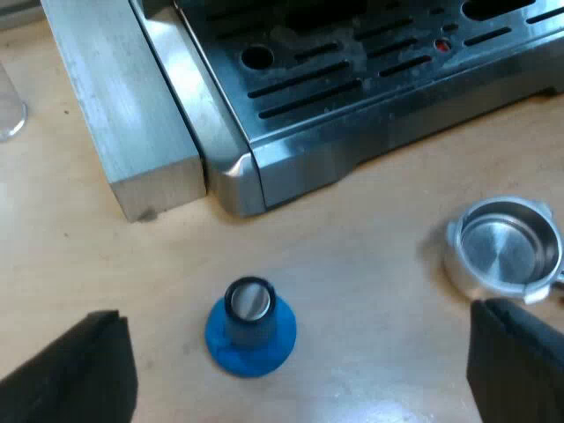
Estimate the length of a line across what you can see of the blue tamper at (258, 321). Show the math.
Real size ≈ 5.0 cm
Endpoints: (217, 363), (281, 298)
Size in the image = √((281 − 217)² + (363 − 298)²) = 91 px
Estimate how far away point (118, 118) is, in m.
0.30
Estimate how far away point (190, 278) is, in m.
0.32
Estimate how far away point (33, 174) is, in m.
0.34
